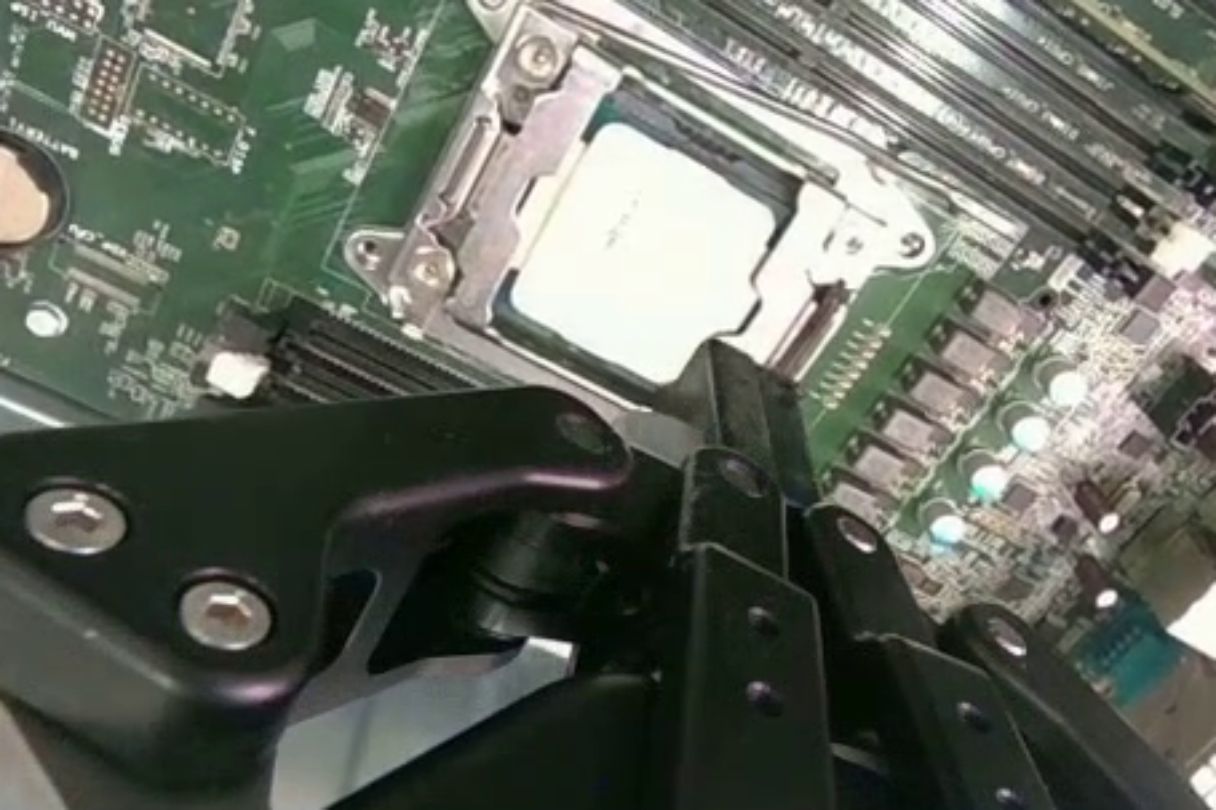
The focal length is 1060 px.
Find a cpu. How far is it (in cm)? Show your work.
Location: (640, 252)
Edges: (553, 203), (745, 320)
Span in pixels = √((745 - 553)² + (320 - 203)²) = 225 px
True span ≈ 4.5 cm
Distance from the camera = focal length · true span / span in pixels = 1060 · 4.5 / 225 = 21.2 cm
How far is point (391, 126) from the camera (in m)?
0.203
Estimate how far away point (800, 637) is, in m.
0.093
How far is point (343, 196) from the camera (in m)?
0.210
